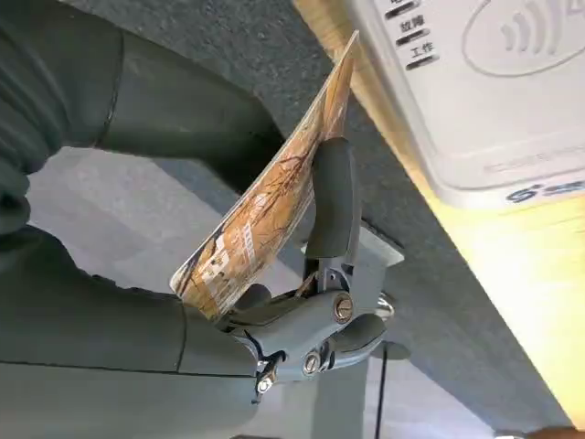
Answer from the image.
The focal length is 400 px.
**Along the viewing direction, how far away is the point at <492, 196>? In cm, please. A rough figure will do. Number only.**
15

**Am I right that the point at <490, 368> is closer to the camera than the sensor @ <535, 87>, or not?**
No

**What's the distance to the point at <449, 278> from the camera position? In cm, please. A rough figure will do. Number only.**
160

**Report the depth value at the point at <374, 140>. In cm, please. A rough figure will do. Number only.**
112

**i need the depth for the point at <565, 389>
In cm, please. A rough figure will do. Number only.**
34

